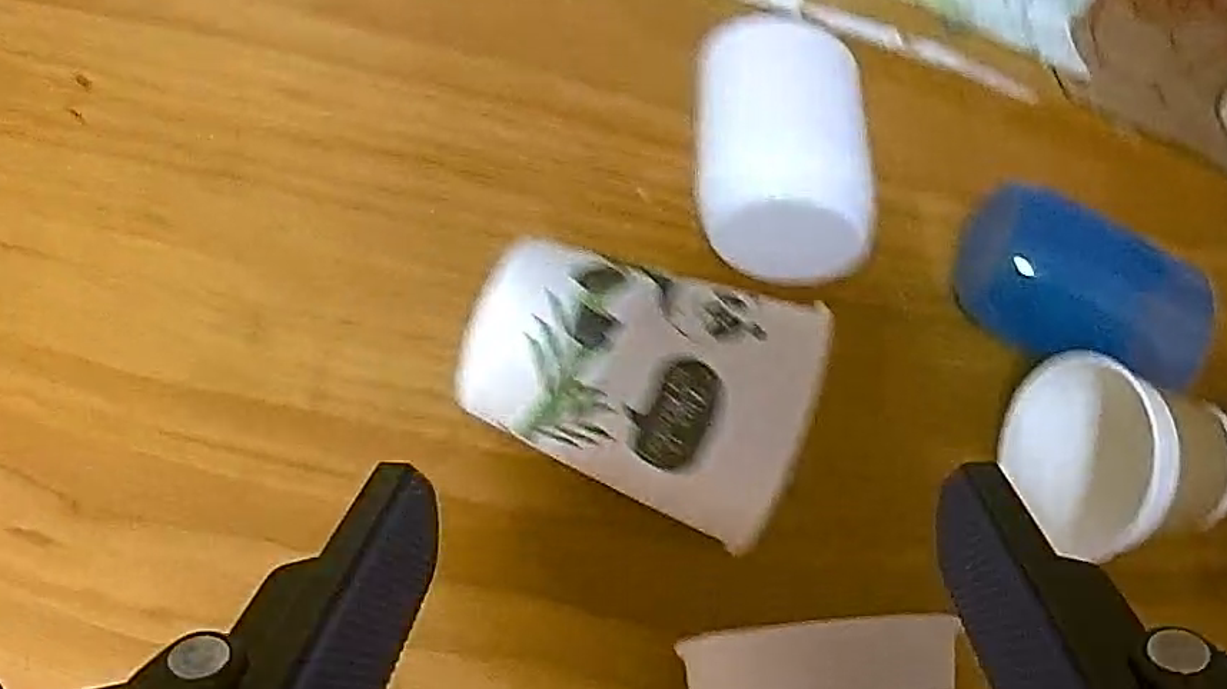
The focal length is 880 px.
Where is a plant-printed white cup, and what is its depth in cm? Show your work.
Location: (642, 389)
Endpoints: (463, 327), (804, 438)
Size in pixels = √((804 - 463)² + (438 - 327)²) = 359 px
Real size ≈ 8.7 cm
Distance from the camera = focal length × real size / size in pixels = 880 × 8.7 / 359 = 21.3 cm
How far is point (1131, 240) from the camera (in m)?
0.32
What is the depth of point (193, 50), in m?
0.29
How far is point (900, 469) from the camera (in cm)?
28.6
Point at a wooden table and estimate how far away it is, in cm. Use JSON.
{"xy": [6, 210], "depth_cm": 22.5}
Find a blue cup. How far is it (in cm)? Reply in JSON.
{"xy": [1086, 285], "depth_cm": 30.5}
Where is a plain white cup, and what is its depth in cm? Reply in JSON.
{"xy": [781, 170], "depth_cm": 28.4}
